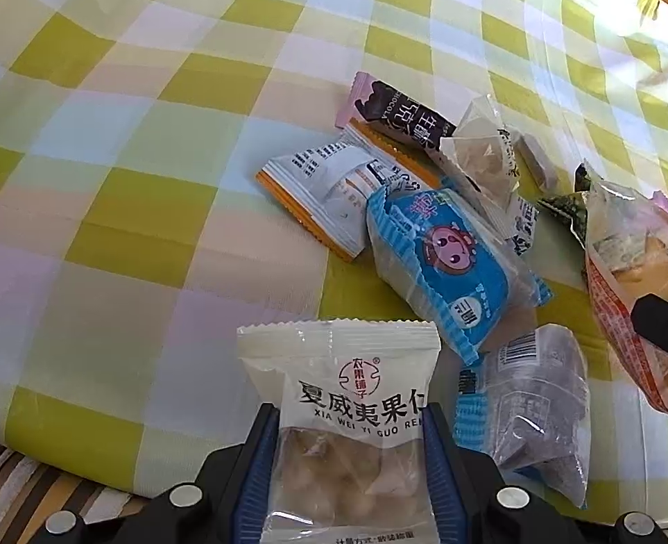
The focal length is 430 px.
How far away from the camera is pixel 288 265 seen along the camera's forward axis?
0.605ft

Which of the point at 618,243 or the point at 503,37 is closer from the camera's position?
the point at 618,243

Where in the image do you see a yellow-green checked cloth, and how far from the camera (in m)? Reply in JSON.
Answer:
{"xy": [108, 128], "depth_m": 0.200}

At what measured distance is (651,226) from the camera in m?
0.151

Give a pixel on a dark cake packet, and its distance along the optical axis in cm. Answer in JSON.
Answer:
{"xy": [535, 411], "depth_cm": 13.4}

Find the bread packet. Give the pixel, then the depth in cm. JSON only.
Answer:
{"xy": [639, 278], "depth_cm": 15.3}

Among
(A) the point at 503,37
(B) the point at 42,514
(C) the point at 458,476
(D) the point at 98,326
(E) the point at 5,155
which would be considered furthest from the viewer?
(A) the point at 503,37

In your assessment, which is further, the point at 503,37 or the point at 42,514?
the point at 503,37

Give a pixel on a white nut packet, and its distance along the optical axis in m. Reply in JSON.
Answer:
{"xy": [342, 426], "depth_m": 0.119}

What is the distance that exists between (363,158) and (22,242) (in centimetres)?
16.1

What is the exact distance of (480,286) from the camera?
0.489 ft

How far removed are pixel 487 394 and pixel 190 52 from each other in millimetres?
266

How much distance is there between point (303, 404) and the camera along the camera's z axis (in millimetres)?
119

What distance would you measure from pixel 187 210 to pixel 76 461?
0.117 meters

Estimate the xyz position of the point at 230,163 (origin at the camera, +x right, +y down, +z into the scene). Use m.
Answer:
(-0.052, -0.055, 0.206)

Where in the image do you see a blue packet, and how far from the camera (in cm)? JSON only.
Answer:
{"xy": [446, 267], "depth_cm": 15.2}

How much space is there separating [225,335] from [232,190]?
0.239 ft

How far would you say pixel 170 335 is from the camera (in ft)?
0.510

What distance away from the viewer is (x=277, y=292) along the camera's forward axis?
0.177 m

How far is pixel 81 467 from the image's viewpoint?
0.123 metres

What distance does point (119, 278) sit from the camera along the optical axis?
16.2cm

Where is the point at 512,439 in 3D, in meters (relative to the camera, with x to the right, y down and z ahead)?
(0.063, 0.058, 0.132)
